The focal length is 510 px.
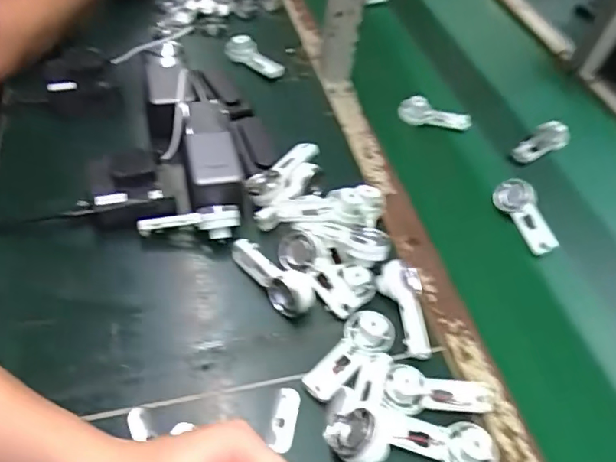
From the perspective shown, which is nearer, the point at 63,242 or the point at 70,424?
the point at 70,424

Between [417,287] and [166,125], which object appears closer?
[417,287]

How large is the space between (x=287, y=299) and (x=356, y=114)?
320 millimetres

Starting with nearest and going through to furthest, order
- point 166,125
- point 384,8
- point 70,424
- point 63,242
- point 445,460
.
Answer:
point 70,424
point 445,460
point 63,242
point 166,125
point 384,8

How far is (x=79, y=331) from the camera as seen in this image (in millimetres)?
436

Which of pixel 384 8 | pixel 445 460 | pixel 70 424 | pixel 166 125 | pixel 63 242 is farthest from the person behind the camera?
pixel 384 8

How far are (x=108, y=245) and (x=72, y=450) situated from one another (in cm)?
24.2

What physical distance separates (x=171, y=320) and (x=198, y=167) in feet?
0.505

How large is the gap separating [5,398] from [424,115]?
1.854 ft

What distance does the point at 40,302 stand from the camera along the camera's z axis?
45.3cm

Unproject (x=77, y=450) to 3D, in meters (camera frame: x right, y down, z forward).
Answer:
(-0.131, 0.126, 0.291)

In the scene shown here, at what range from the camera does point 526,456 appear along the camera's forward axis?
0.410 m

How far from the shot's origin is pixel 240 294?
0.476 m

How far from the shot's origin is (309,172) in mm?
536

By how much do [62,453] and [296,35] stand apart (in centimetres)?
66.8

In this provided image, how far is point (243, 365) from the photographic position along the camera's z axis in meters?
0.433

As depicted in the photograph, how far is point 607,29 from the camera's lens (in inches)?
30.74

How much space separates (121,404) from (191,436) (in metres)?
0.138

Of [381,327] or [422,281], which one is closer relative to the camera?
[381,327]

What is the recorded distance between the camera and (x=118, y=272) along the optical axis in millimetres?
479

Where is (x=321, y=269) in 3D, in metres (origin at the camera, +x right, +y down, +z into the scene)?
(0.013, 0.036, 0.479)

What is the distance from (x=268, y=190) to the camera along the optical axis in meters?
0.527

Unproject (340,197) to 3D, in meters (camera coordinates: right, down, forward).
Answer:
(0.033, -0.033, 0.507)
